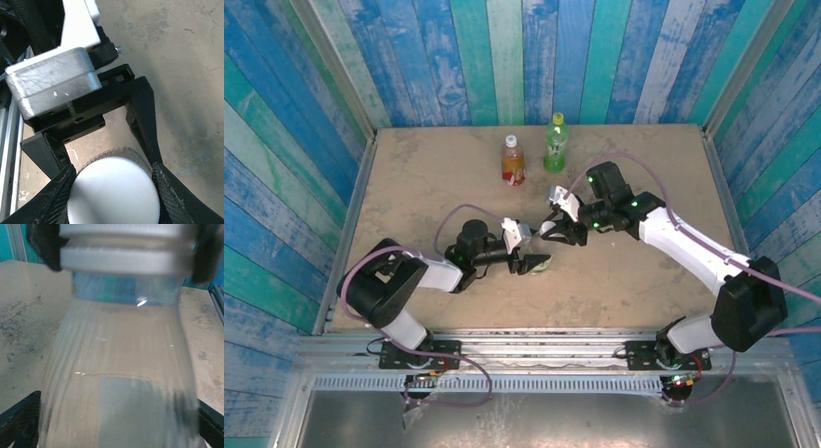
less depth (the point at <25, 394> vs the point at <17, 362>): The point at <25, 394>
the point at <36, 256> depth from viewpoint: 72 centimetres
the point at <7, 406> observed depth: 21 centimetres
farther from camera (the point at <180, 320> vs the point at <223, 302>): The point at <223, 302>
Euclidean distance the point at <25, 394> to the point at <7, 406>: 2 centimetres
